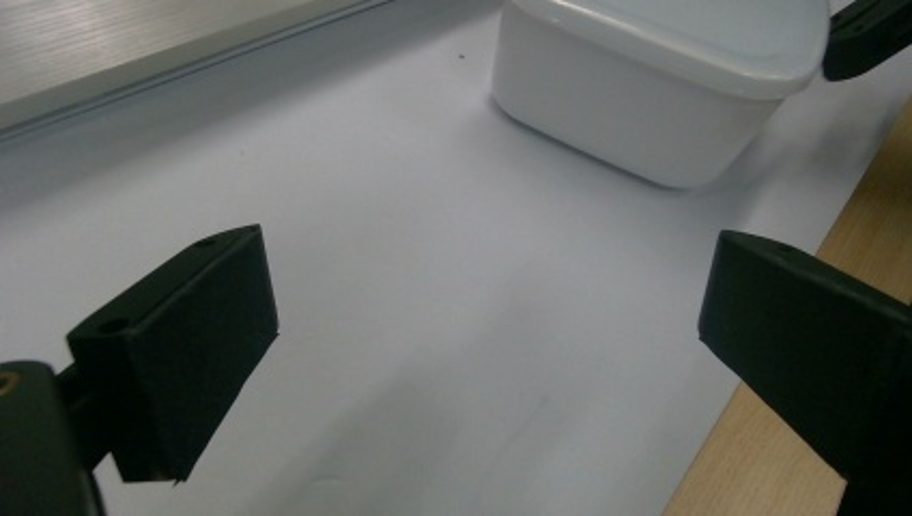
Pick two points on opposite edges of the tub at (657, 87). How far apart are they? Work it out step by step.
Actual size ≈ 11.7 cm
Opposite edges: (493, 94), (790, 94)
Apparent size = 790 − 493 = 297 px
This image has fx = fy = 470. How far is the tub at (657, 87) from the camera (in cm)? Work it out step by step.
Depth = focal length × actual size / apparent size = 470 × 11.7 / 297 = 18.5 cm
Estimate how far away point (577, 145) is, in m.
0.21
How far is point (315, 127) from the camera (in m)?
0.21
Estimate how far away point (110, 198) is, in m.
0.17
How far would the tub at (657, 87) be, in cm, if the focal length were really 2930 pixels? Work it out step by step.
Depth = focal length × actual size / apparent size = 2930 × 11.7 / 297 = 115.4 cm
